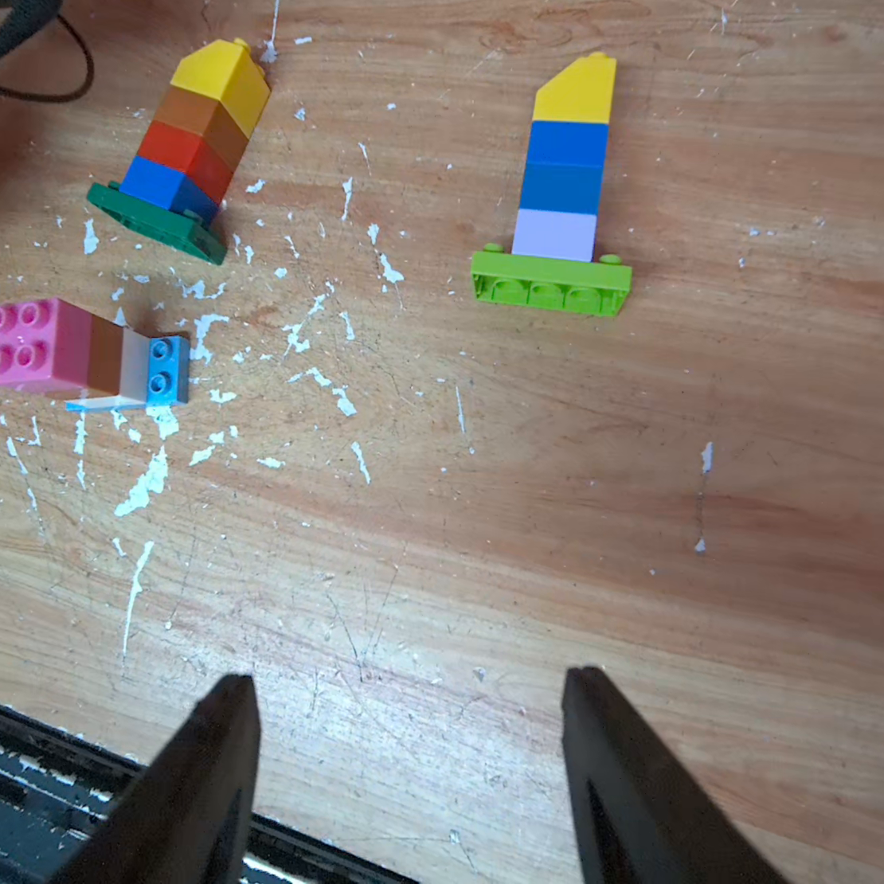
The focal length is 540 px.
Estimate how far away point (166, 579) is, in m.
0.26
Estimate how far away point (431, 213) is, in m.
0.27
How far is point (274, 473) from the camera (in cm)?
25.9
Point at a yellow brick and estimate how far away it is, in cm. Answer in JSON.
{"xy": [577, 95], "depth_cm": 23.1}
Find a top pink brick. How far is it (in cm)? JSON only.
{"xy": [36, 357], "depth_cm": 21.1}
